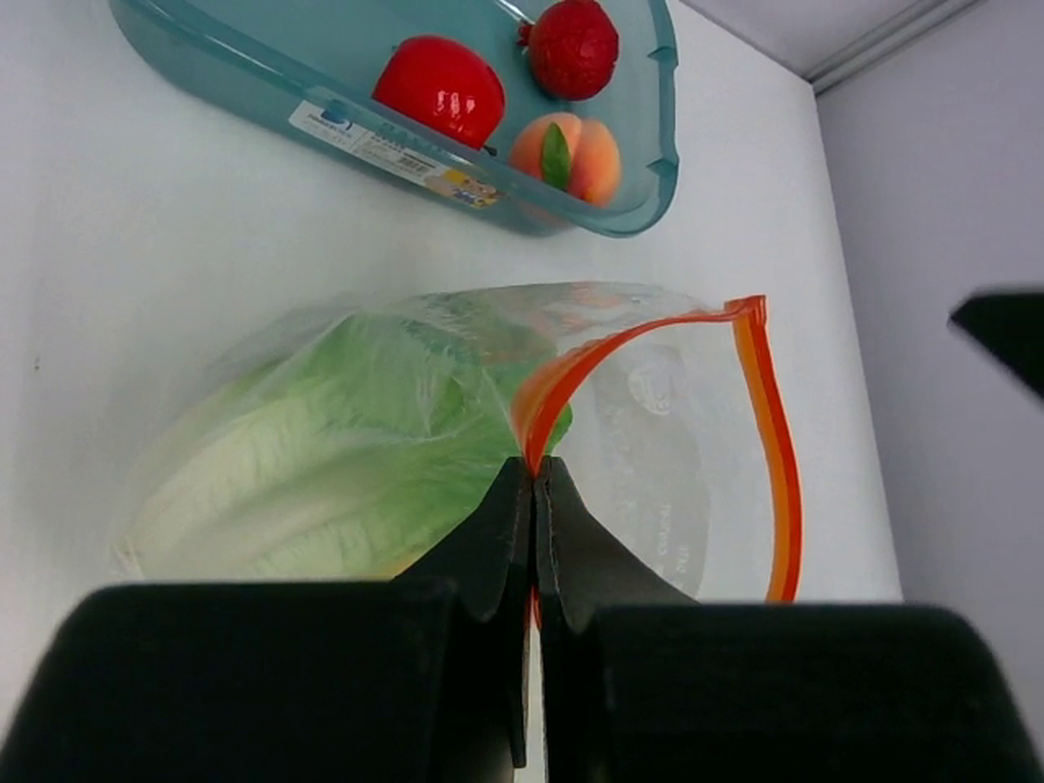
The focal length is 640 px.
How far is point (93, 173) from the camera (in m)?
0.300
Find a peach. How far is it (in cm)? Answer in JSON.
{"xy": [596, 170], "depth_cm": 40.6}
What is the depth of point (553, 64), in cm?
45.6
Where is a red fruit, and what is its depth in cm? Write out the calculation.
Location: (436, 82)
Edge pixels: (391, 58), (503, 115)
Span in pixels = √((503 - 391)² + (115 - 58)²) = 126 px
Physical span ≈ 6.9 cm
Distance = focal length × physical span / span in pixels = 640 × 6.9 / 126 = 35.0 cm
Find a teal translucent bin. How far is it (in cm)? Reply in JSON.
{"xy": [296, 66], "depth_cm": 28.7}
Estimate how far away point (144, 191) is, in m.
0.312
